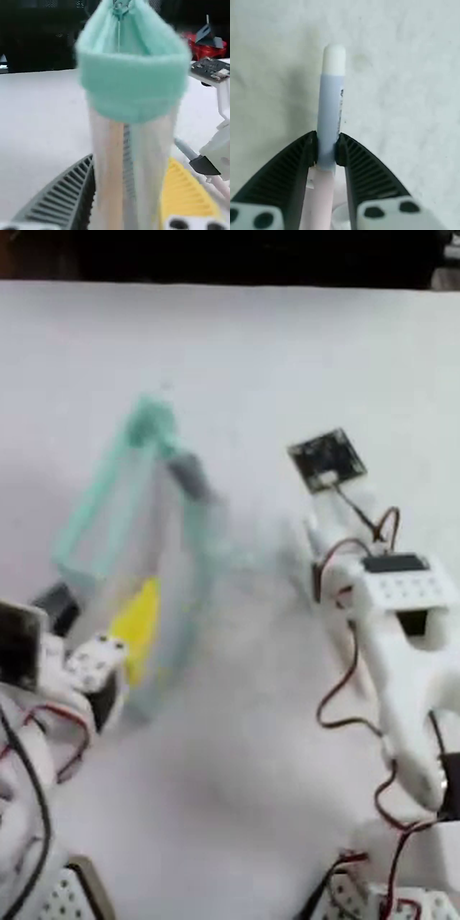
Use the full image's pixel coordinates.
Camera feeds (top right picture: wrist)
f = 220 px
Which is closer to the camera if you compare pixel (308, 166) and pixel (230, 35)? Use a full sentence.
In this photo, of pixel (308, 166) and pixel (230, 35), the one closer to the camera is pixel (308, 166).

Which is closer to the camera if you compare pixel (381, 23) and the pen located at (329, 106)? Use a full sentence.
In this photo, of pixel (381, 23) and the pen located at (329, 106), the one closer to the camera is the pen located at (329, 106).

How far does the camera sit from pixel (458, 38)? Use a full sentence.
The picture puts pixel (458, 38) at a depth of 16.2 cm.

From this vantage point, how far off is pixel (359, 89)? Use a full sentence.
From where the picture was taken, pixel (359, 89) is about 15.2 cm away.

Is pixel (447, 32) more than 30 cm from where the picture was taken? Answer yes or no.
no

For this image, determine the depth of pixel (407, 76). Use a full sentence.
Looking through the camera, pixel (407, 76) is about 15.7 cm away.

